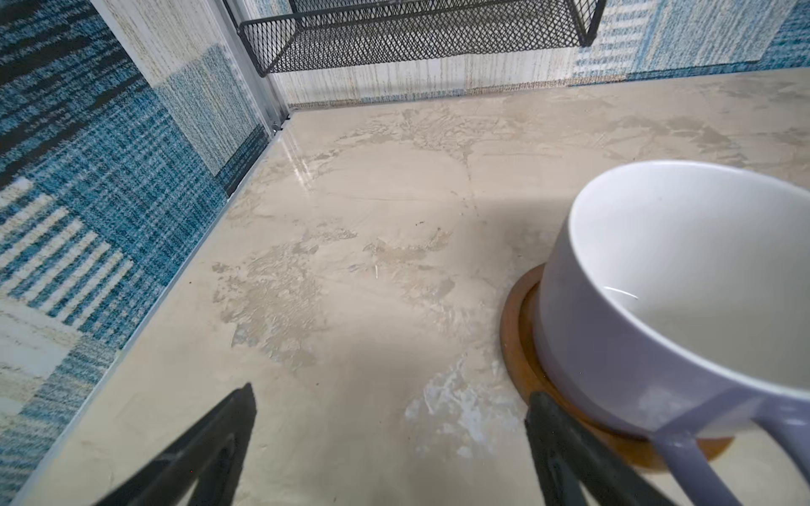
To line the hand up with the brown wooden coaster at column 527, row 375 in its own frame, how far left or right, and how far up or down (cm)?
right by 7.7, down by 4.1

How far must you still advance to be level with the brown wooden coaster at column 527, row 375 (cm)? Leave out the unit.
4.6

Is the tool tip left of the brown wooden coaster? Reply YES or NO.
YES

